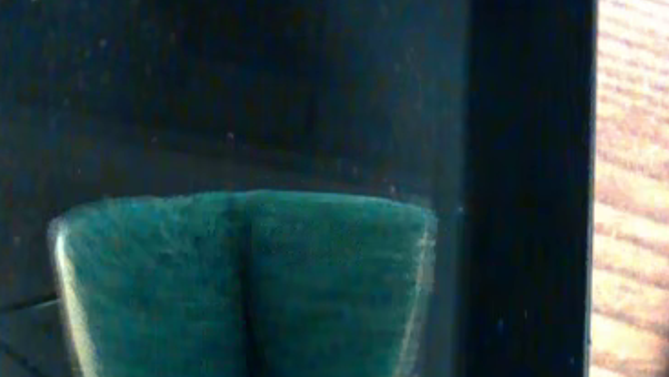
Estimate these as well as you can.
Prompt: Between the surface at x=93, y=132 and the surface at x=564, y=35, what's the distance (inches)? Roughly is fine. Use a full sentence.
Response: Between the surface at x=93, y=132 and the surface at x=564, y=35, the distance is 5 inches.

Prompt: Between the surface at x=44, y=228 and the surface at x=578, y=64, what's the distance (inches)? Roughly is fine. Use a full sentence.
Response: Between the surface at x=44, y=228 and the surface at x=578, y=64, the distance is 5 inches.

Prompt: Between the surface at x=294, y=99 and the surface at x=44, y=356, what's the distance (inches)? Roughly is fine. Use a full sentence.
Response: Between the surface at x=294, y=99 and the surface at x=44, y=356, the distance is 4 inches.

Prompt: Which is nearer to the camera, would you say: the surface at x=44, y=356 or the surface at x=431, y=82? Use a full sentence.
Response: Of the surface at x=44, y=356 and the surface at x=431, y=82, the shallower in depth is the surface at x=44, y=356.

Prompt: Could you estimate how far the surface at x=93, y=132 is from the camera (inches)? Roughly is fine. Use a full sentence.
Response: From where the picture was taken, the surface at x=93, y=132 is about 6 inches away.

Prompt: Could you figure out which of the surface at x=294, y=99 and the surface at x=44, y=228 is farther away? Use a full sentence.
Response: For the surface at x=294, y=99 versus the surface at x=44, y=228, the deeper object is the surface at x=294, y=99.

